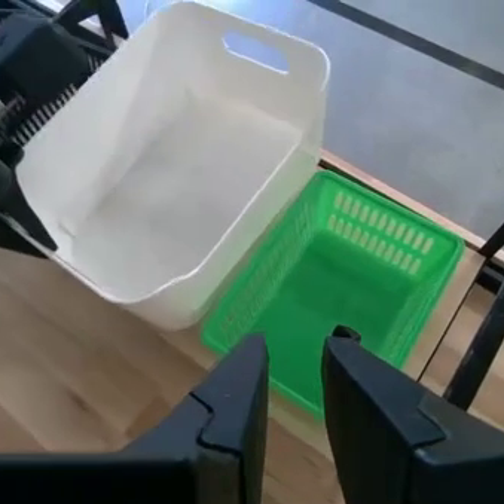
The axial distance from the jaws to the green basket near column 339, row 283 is 27.0 cm.
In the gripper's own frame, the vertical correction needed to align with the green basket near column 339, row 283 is 9.3 cm down.
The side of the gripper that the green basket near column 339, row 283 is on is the right.
